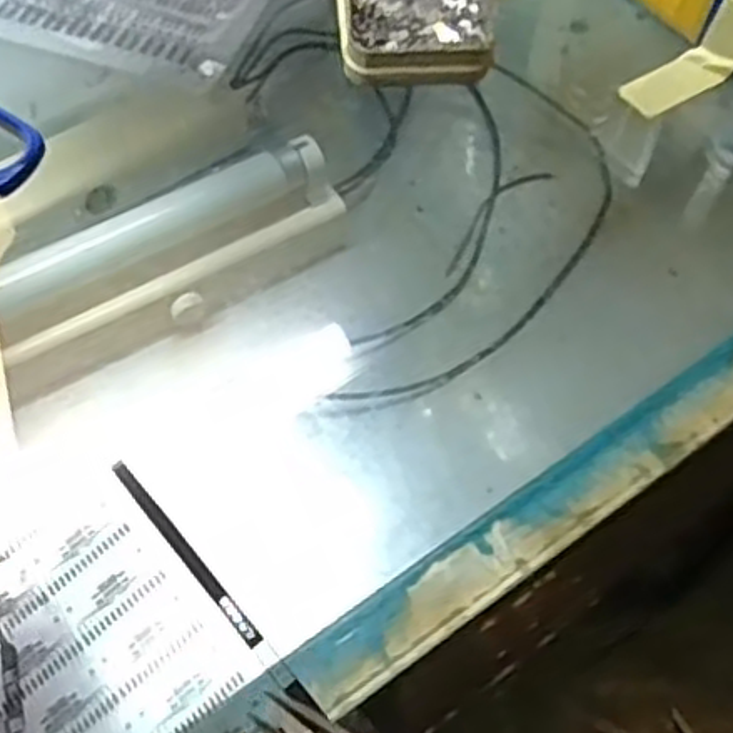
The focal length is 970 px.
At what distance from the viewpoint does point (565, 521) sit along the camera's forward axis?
1.009ft

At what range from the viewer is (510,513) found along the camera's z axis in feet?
1.015

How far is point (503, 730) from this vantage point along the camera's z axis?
1041mm

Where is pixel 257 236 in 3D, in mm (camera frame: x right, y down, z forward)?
(-61, -72, 534)

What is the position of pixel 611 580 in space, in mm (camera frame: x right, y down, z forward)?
(287, 252, 1173)

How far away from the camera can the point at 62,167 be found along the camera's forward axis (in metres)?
0.549

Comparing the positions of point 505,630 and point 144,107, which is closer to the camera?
point 144,107

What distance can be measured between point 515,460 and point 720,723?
0.822 metres

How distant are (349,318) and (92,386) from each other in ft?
0.498

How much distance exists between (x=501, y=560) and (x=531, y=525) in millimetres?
15

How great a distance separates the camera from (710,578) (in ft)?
3.765

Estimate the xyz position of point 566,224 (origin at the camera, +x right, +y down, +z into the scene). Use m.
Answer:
(0.120, -0.086, 0.597)

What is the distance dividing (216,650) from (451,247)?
37.7 centimetres

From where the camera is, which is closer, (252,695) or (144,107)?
(252,695)

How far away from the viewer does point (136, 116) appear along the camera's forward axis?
565 millimetres

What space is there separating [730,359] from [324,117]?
14.12 inches

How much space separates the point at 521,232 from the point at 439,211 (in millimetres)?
51

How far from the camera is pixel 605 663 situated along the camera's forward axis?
119.9 cm

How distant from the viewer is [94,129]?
555 millimetres

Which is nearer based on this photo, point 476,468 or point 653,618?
point 476,468

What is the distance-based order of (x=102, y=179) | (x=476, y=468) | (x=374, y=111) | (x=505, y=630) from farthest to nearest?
(x=505, y=630) → (x=374, y=111) → (x=102, y=179) → (x=476, y=468)

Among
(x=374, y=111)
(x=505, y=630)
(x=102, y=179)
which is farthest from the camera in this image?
(x=505, y=630)

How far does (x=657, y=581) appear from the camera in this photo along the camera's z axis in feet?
3.823
